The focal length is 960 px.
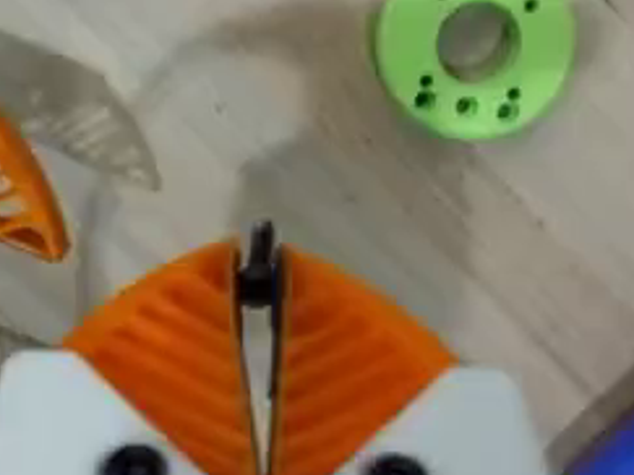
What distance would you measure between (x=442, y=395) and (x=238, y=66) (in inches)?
12.69

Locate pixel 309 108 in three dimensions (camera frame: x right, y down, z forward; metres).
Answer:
(-0.004, -0.062, 0.456)

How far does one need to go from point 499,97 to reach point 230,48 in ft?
0.413

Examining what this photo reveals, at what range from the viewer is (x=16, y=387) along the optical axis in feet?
0.519

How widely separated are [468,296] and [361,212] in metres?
0.068

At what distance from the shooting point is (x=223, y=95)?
45.2cm

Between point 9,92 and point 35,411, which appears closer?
point 35,411

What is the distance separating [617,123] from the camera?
465 millimetres

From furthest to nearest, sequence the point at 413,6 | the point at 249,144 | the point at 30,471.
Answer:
the point at 249,144, the point at 413,6, the point at 30,471

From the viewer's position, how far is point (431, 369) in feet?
0.514

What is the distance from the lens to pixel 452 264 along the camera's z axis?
18.72 inches

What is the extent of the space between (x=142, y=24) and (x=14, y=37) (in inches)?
2.42

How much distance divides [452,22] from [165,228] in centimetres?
16.8

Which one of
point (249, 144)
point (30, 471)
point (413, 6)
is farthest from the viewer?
point (249, 144)

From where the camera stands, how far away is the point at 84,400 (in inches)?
6.19

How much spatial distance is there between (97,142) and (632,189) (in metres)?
0.258

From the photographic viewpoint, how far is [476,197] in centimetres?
46.9

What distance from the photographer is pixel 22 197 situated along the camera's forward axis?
0.957 ft

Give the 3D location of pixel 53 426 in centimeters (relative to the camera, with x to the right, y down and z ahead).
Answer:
(-4.2, 3.0, 15.1)

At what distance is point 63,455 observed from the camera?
0.146 meters

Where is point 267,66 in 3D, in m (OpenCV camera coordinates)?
(-0.024, -0.081, 0.451)

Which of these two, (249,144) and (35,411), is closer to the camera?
(35,411)
